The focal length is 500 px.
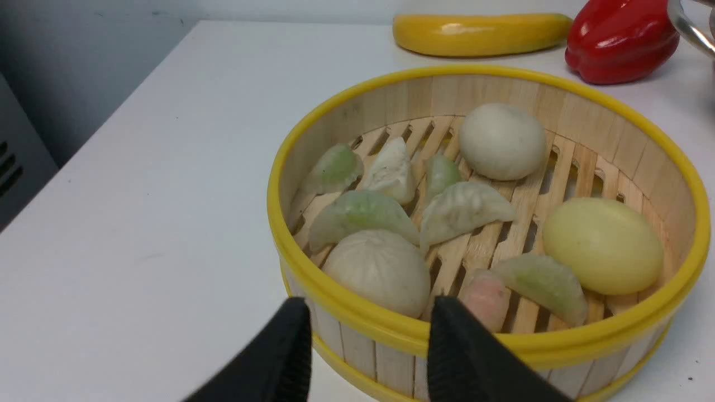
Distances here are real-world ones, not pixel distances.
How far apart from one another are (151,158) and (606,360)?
32.8 centimetres

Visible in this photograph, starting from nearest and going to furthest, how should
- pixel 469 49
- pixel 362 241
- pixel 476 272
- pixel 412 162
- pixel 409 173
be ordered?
pixel 362 241 < pixel 476 272 < pixel 409 173 < pixel 412 162 < pixel 469 49

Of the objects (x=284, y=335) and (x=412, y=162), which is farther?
(x=412, y=162)

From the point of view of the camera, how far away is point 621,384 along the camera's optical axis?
225mm

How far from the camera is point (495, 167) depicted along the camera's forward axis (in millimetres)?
298

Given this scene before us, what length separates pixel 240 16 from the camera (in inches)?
22.57

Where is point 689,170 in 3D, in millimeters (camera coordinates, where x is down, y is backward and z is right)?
(-19, -257, 167)

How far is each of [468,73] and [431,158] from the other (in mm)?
78

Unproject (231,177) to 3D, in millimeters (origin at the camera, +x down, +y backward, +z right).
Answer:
(-21, -362, -92)

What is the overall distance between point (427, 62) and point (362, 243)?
0.997 feet

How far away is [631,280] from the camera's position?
229 millimetres

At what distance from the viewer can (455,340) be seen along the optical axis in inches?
3.67

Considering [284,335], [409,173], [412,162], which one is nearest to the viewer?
[284,335]

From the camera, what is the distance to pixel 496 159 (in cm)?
29.4

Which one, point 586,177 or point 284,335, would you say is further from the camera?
point 586,177

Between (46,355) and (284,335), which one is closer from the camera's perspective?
(284,335)

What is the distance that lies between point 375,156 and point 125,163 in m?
0.19

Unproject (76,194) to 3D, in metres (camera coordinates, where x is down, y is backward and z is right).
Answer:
(-0.009, -0.353, -0.197)

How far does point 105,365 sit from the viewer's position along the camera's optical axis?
253 mm

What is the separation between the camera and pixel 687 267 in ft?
0.69

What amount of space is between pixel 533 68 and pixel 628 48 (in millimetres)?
82

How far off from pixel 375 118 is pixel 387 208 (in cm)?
10.7

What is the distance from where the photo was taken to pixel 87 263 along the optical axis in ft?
1.00
